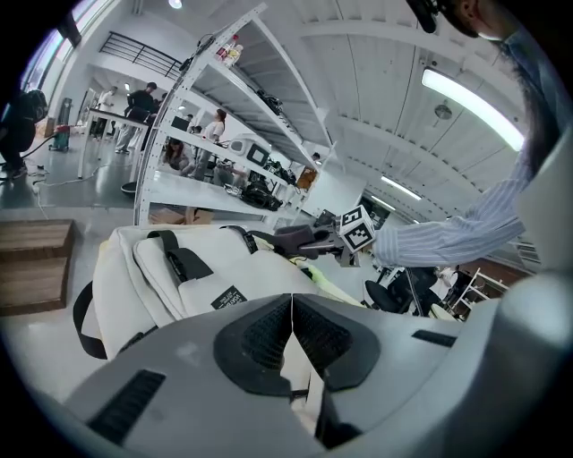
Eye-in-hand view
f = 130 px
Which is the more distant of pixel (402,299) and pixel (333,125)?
Pixel (333,125)
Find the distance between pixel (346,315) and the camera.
0.068 metres
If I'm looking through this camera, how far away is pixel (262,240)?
0.348 metres
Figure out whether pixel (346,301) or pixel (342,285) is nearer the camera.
Pixel (346,301)
